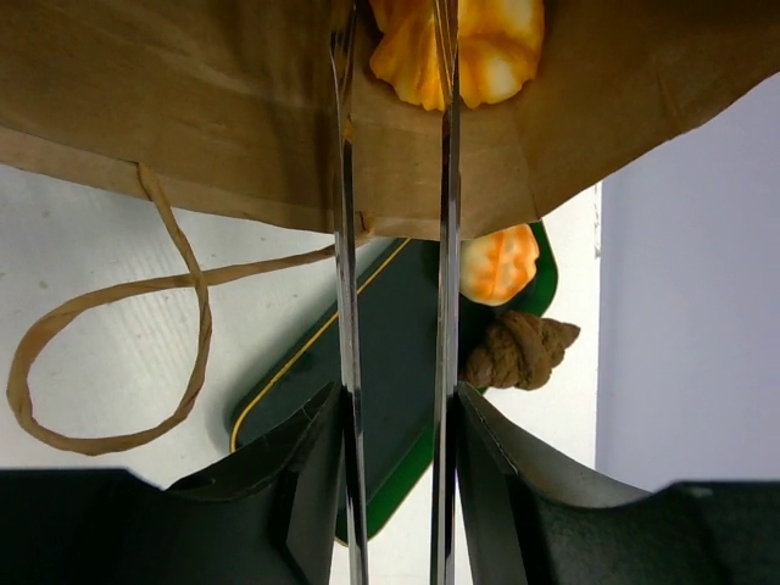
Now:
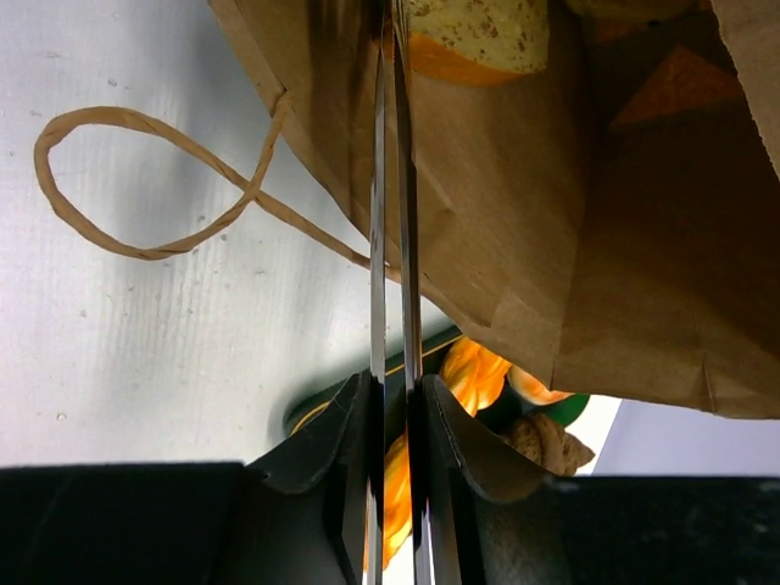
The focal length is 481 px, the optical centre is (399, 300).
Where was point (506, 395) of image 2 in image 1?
[467, 307]
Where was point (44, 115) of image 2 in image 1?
out of view
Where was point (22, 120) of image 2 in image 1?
out of view
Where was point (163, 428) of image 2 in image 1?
hidden
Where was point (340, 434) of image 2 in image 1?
on the gripper
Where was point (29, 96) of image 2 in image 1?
out of view
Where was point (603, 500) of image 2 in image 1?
on the gripper
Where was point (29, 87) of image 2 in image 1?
out of view
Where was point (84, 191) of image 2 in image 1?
out of view
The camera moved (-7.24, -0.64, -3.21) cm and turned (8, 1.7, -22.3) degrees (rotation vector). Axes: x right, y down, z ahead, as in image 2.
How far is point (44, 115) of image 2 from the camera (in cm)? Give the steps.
Same point in image 1: out of view, so can't triangulate
Estimated depth: about 19.3 cm
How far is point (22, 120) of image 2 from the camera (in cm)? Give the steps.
Same point in image 1: out of view, so can't triangulate
Estimated depth: about 19.0 cm
